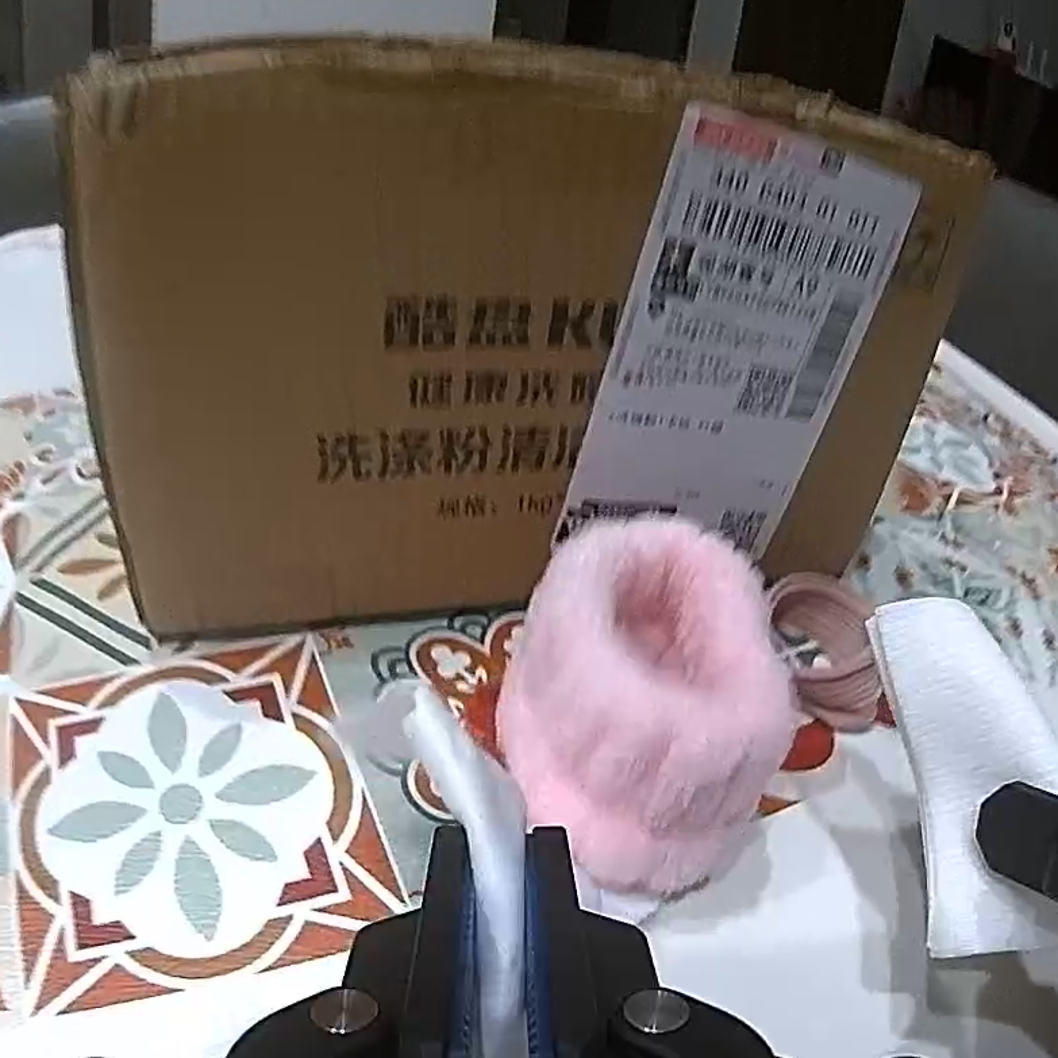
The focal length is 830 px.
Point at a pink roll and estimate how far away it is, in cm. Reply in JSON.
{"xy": [645, 700], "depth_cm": 15.1}
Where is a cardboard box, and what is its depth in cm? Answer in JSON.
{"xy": [353, 266], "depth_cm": 16.0}
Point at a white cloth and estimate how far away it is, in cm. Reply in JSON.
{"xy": [976, 731], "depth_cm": 15.0}
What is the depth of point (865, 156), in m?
0.162
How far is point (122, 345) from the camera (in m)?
0.157
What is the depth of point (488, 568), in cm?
22.9
